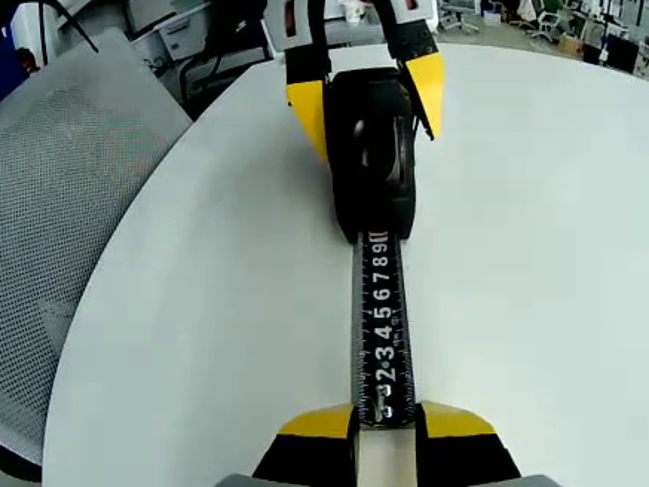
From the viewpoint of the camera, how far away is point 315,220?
0.206 m

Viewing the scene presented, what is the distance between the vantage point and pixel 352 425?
0.088 metres

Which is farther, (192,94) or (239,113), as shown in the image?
(192,94)

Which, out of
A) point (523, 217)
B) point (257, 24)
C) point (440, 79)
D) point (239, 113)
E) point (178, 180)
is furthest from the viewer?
point (257, 24)

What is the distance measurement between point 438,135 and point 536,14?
5.114 m

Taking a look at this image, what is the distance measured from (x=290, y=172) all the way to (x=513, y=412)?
0.222 metres

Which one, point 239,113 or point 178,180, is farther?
point 239,113

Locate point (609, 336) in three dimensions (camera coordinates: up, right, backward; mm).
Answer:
(-49, 147, -110)

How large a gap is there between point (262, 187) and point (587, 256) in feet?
0.775

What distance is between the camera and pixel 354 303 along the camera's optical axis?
0.151 m

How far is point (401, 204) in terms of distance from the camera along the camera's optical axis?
0.160 m

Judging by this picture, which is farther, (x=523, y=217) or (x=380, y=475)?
(x=523, y=217)

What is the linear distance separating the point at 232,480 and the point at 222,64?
1.222 metres

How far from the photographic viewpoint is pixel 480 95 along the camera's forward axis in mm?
301

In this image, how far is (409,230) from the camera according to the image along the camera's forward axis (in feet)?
0.559

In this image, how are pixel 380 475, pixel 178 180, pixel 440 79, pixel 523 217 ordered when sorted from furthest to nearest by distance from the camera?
1. pixel 178 180
2. pixel 523 217
3. pixel 440 79
4. pixel 380 475

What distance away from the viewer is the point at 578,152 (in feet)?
0.692

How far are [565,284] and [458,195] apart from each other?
0.304 ft

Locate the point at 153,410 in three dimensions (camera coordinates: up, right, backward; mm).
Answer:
(-88, -99, -138)

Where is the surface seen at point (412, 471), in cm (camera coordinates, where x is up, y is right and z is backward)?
(-9.2, 3.1, -9.9)

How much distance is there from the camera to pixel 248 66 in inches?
38.74

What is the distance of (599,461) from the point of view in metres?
0.073

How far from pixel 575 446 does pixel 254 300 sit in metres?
0.181
